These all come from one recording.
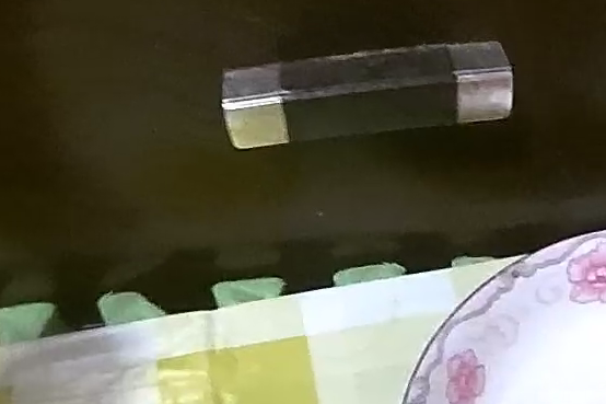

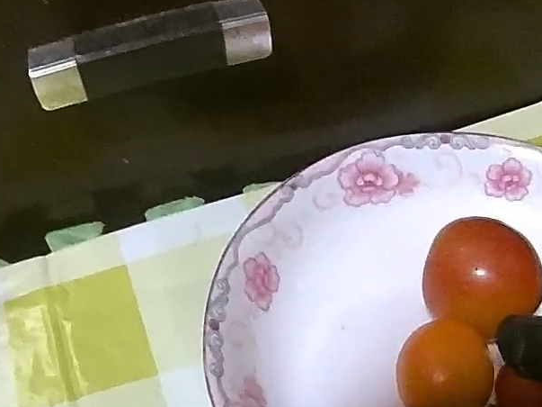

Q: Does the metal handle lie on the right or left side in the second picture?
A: left
